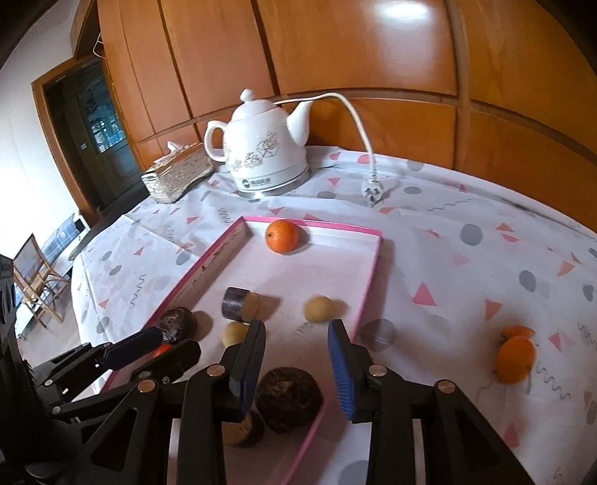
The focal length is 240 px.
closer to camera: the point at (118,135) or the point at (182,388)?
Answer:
the point at (182,388)
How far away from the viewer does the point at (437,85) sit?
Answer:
27.1 centimeters
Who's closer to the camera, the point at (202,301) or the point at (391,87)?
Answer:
the point at (202,301)
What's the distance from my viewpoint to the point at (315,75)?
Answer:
38.5 centimeters
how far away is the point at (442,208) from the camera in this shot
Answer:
29.9 centimeters
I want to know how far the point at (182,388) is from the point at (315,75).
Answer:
50.9 centimeters
